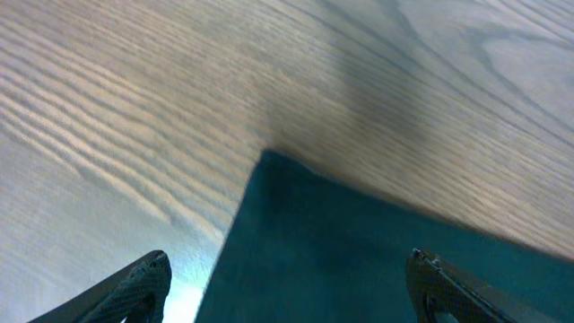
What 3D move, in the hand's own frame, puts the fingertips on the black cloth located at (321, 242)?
0.9 inches to the right, 2.9 inches down, 3.7 inches forward
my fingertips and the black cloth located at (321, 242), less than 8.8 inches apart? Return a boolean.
true
